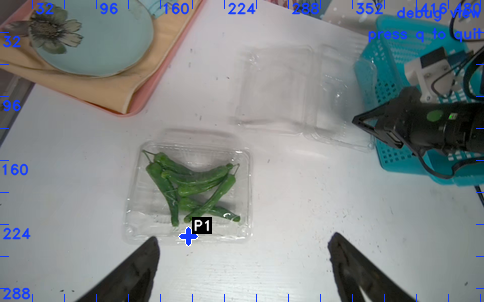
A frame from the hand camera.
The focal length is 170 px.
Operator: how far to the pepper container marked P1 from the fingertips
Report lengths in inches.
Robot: 8.7
